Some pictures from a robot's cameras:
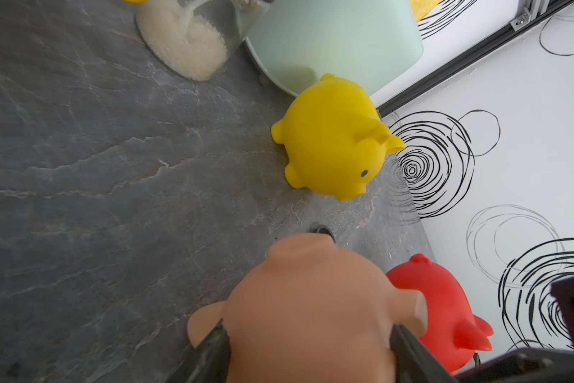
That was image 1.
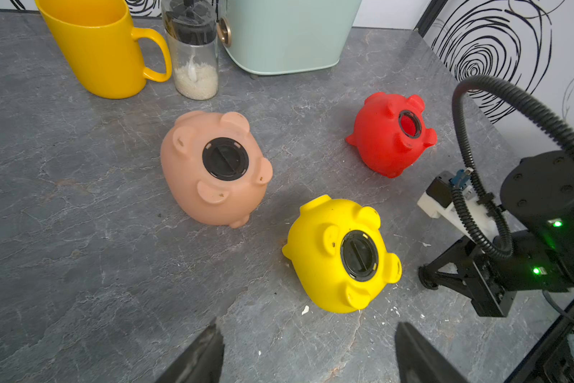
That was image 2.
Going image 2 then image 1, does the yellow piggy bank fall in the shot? No
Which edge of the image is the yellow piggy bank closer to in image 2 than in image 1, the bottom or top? Bottom
